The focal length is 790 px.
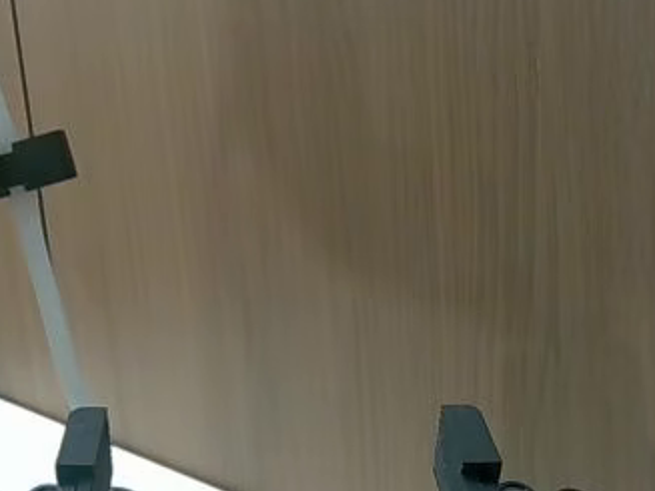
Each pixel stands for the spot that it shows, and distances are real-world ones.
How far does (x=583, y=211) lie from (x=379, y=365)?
147 mm

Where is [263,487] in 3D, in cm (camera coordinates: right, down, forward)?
(-4.4, 16.7, 53.9)

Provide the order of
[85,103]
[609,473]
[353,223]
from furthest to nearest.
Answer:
[85,103], [353,223], [609,473]

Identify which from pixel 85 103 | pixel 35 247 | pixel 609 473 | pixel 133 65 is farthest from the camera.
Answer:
pixel 85 103

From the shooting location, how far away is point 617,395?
36.3cm

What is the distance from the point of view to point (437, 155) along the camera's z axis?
39.2 centimetres

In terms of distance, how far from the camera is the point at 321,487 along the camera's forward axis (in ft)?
1.646

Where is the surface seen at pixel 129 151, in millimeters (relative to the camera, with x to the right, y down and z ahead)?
(-141, -67, 549)

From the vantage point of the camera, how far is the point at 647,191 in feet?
1.097

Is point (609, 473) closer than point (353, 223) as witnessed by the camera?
Yes

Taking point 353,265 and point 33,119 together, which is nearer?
point 353,265

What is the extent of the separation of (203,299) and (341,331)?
0.390 feet

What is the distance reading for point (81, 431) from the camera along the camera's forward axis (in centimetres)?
16.0

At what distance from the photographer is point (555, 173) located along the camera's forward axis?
14.06 inches

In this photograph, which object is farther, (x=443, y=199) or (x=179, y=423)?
(x=179, y=423)

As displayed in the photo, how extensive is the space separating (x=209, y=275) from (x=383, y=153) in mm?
169

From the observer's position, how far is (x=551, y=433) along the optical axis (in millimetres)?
388

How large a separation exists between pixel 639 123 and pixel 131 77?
0.329 m

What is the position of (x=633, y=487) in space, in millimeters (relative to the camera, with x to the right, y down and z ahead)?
(135, 108, 368)

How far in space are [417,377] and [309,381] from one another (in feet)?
0.264

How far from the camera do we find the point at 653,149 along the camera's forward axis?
330 millimetres

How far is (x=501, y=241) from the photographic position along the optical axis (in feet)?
1.249

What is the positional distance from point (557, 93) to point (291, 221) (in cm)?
17.2
